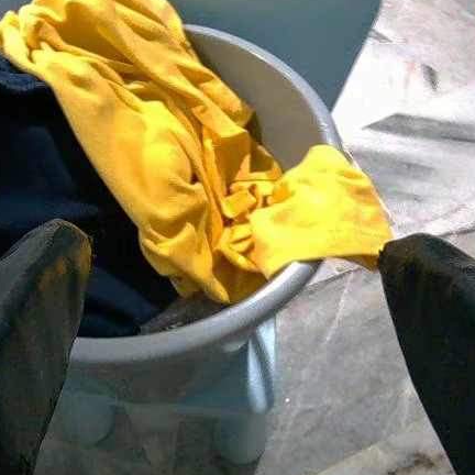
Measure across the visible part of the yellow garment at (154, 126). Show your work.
Physical size ≈ 26.0 cm
Edges: (22, 7), (301, 260)
Apparent size = √((301 − 22)² + (260 − 7)²) = 377 px
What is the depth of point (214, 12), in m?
0.417
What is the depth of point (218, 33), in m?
0.404
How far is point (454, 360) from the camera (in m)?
0.074
